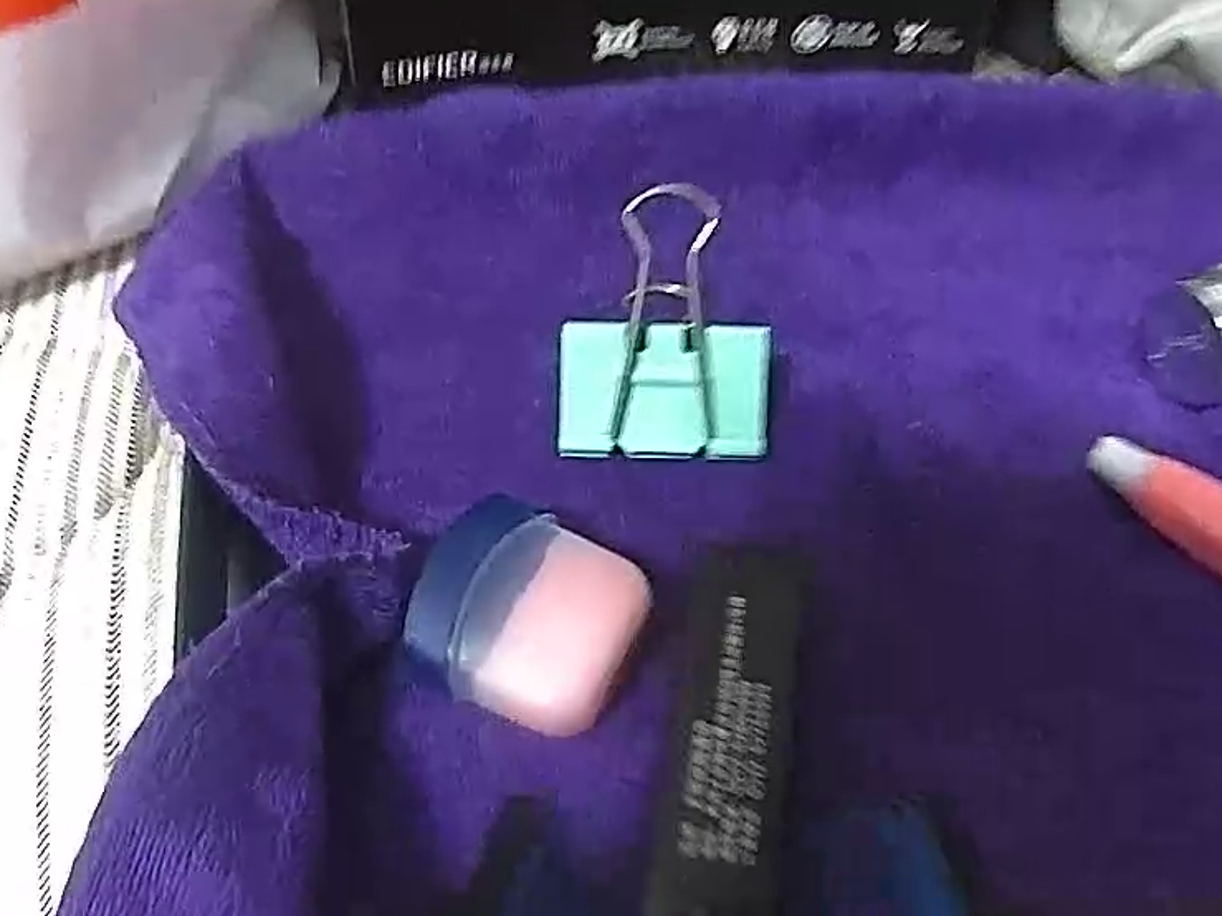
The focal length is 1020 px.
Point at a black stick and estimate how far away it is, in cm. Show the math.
Location: (726, 761)
Opposite edges: (669, 757), (792, 769)
Span in pixels = sqrt((792 - 669)**2 + (769 - 757)**2) = 124 px
Physical span ~ 2.0 cm
Depth = focal length * physical span / span in pixels = 1020 * 2.0 / 124 = 16.5 cm
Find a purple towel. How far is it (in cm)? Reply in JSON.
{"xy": [913, 212], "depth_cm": 25.9}
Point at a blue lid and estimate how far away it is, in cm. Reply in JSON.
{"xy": [463, 574], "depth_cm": 16.5}
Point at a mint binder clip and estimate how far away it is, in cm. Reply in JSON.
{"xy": [668, 394], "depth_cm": 20.3}
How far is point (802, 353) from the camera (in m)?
0.228
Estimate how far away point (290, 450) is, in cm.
17.6
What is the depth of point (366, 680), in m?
0.169
